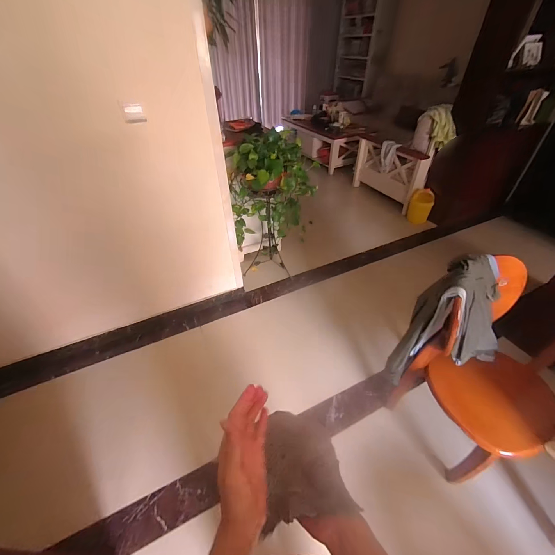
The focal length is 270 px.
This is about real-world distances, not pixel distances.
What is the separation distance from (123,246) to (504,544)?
210.7 cm

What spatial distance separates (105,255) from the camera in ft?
4.68

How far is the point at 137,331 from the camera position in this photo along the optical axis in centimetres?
178.4

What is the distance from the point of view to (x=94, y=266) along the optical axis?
4.614 ft

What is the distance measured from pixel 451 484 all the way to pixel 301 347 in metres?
1.04

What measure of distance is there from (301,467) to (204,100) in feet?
4.78

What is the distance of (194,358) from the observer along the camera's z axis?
1712 millimetres

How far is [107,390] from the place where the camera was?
139.2 cm

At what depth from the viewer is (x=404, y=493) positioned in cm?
124.4

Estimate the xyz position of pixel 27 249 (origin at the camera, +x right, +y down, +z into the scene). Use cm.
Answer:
(-97.7, -10.8, 105.7)

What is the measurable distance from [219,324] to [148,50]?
1430mm

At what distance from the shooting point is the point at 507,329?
1.74 meters

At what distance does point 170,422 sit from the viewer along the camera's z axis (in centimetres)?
154.8

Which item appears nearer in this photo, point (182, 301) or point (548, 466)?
point (548, 466)

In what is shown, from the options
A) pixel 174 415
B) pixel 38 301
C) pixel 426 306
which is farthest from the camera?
pixel 174 415

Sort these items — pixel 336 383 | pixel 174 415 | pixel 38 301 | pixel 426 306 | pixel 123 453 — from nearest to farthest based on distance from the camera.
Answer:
1. pixel 426 306
2. pixel 38 301
3. pixel 123 453
4. pixel 174 415
5. pixel 336 383

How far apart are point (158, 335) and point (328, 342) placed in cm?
118.2

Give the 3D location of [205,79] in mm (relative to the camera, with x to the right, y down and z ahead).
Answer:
(-319, -884, 1203)

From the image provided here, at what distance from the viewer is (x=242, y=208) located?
68.39 inches

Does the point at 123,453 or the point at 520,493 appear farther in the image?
the point at 123,453

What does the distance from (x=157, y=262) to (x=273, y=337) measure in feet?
3.04

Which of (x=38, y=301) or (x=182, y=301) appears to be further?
(x=182, y=301)

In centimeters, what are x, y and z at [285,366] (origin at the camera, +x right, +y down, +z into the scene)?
(6.0, 63.5, 192.2)
